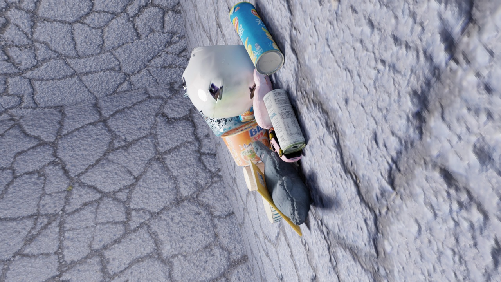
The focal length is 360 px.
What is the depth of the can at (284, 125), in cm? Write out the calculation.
Opposite edges: (273, 90), (296, 151)
Actual span across the line of sight ≈ 15.4 cm
Span in pixels = √((296 − 273)² + (151 − 90)²) = 65 px
Distance = focal length × actual span ÷ span in pixels = 360 × 15.4 ÷ 65 = 85.3 cm
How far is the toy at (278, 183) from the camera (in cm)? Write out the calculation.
Opposite edges: (257, 140), (303, 222)
Actual span across the line of sight ≈ 23.5 cm
Span in pixels = √((303 − 257)² + (222 − 140)²) = 94 px
Distance = focal length × actual span ÷ span in pixels = 360 × 23.5 ÷ 94 = 90.0 cm
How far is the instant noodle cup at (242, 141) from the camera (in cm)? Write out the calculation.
Opposite edges: (227, 148), (266, 130)
Actual span across the line of sight ≈ 13.8 cm
Span in pixels = √((266 − 227)² + (148 − 130)²) = 43 px
Distance = focal length × actual span ÷ span in pixels = 360 × 13.8 ÷ 43 = 115.5 cm
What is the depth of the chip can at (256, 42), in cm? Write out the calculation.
Opposite edges: (234, 4), (275, 72)
Actual span across the line of sight ≈ 19.2 cm
Span in pixels = √((275 − 234)² + (72 − 4)²) = 79 px
Distance = focal length × actual span ÷ span in pixels = 360 × 19.2 ÷ 79 = 87.5 cm
